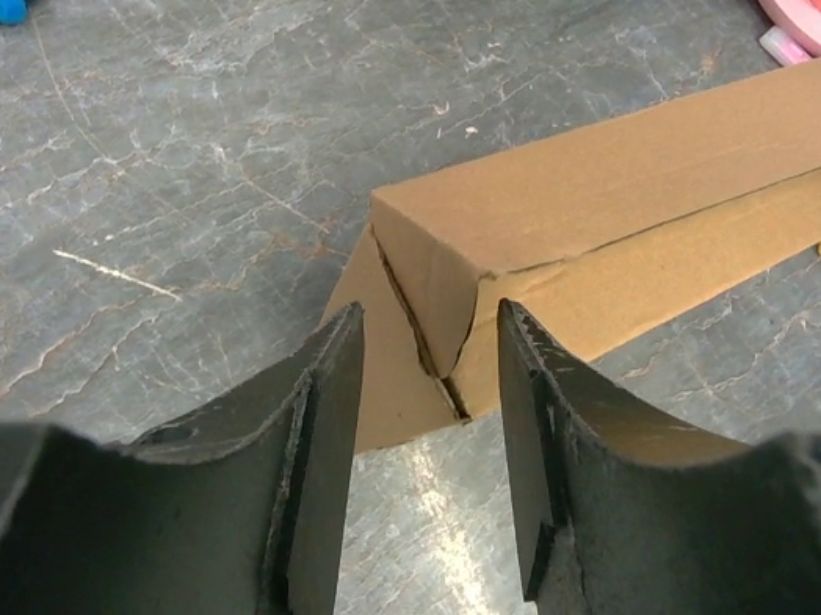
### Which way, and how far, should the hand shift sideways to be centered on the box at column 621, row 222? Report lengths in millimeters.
52mm to the right

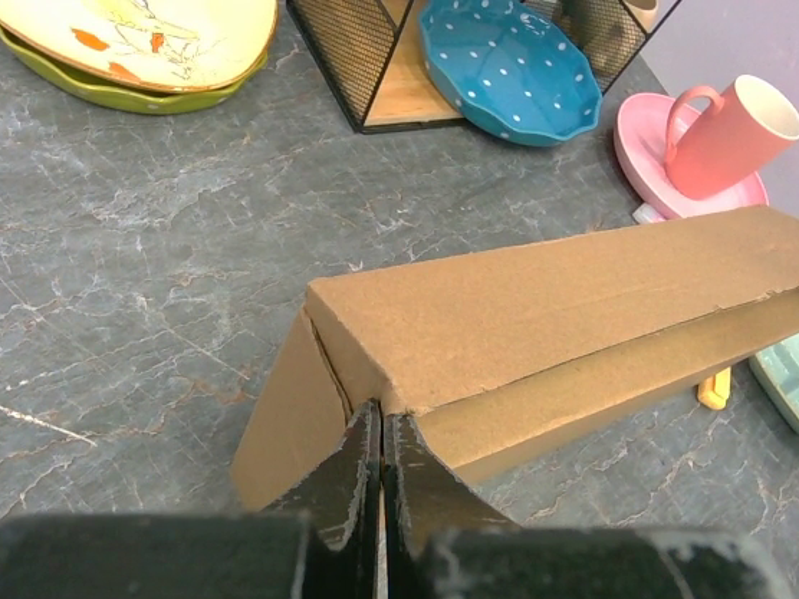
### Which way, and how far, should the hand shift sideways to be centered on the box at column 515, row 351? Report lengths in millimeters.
37mm to the right

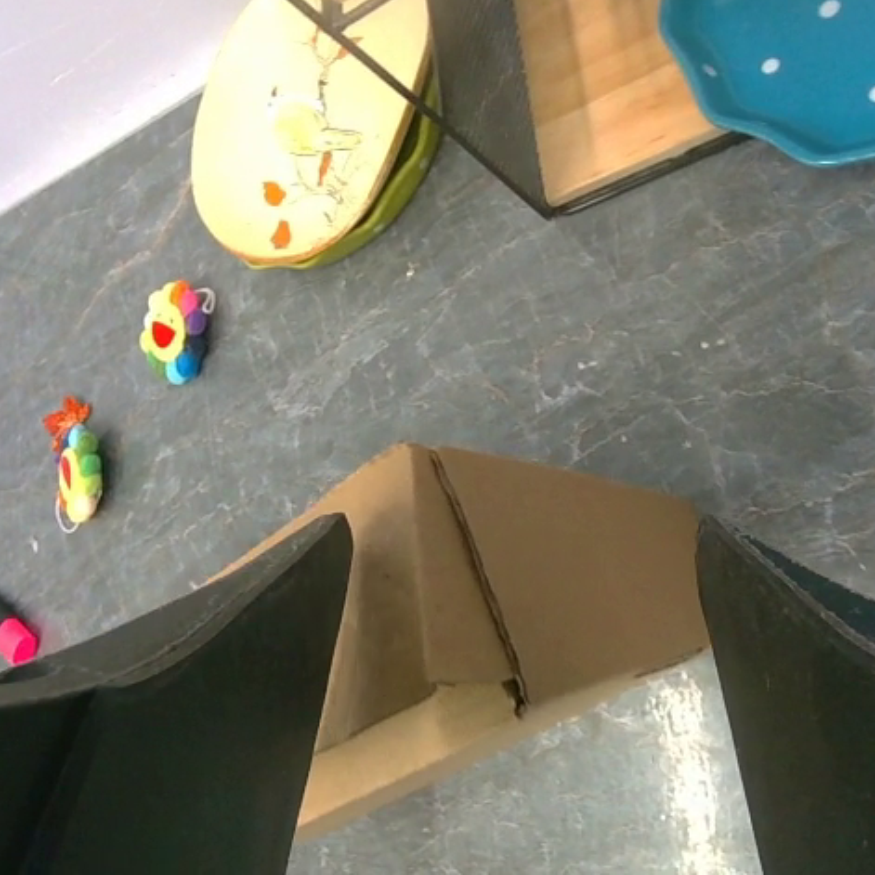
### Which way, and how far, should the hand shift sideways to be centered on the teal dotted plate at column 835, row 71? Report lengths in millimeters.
123mm to the right

